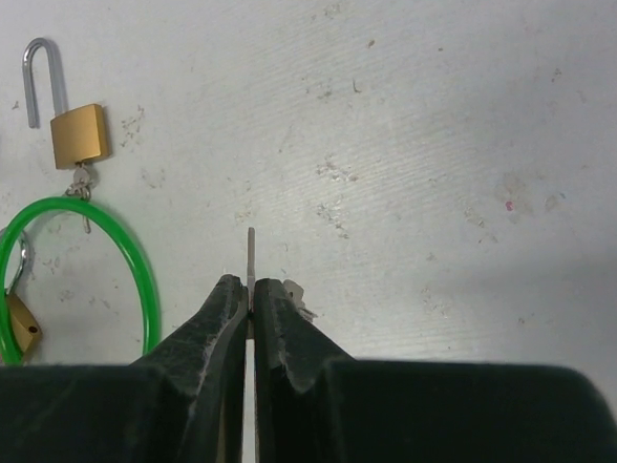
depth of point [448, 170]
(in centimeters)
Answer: 28.4 centimetres.
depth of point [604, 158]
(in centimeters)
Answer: 25.7 centimetres.
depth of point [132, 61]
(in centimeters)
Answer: 36.2 centimetres.
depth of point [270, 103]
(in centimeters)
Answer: 32.2 centimetres.
